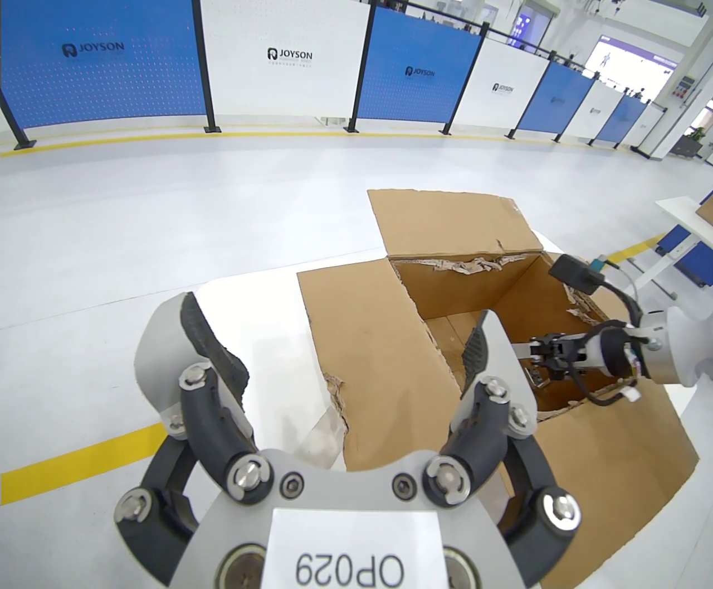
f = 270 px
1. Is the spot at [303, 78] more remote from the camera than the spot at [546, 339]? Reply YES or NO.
YES
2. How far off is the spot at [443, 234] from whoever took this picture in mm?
392mm
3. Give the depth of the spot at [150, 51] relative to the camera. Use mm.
1773mm
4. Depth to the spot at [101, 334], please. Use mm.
1040mm
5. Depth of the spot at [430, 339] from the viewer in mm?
279mm
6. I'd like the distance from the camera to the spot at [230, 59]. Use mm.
2041mm
